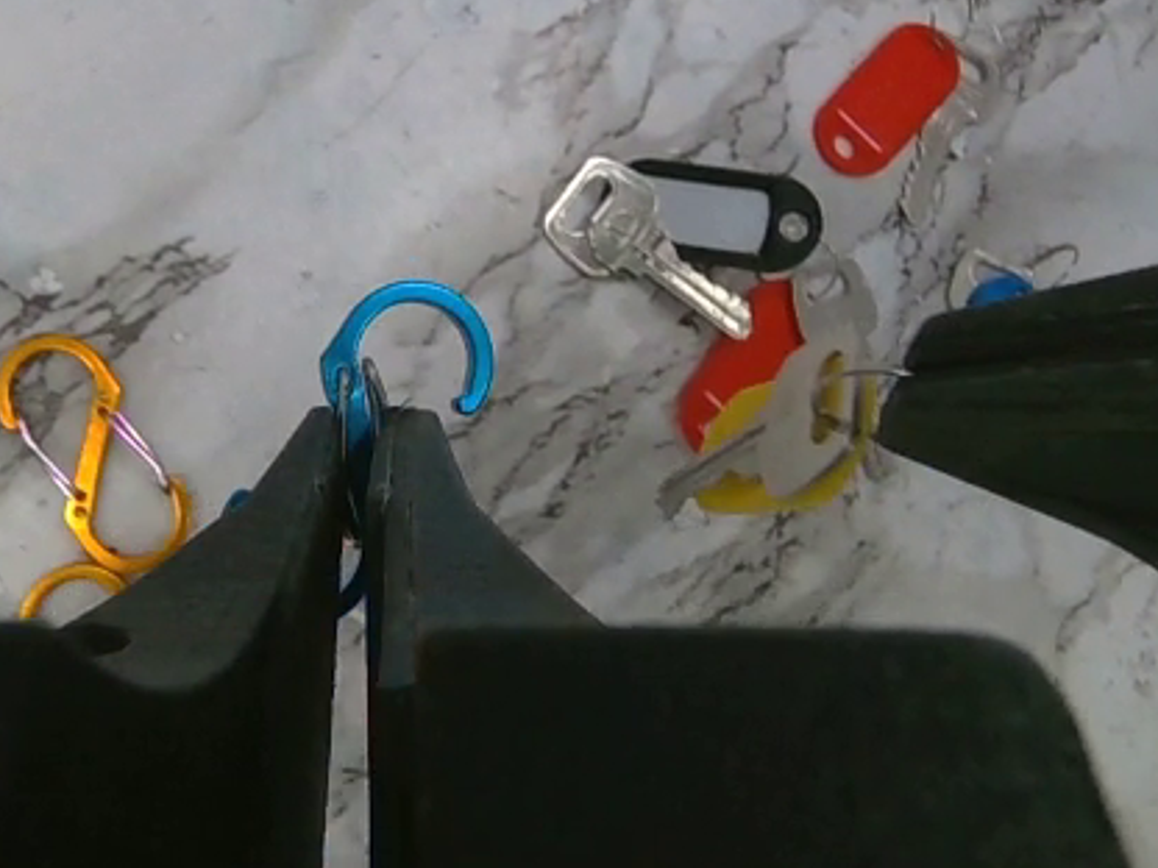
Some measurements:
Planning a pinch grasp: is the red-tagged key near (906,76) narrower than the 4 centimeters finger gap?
yes

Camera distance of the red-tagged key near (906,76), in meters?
0.274 meters

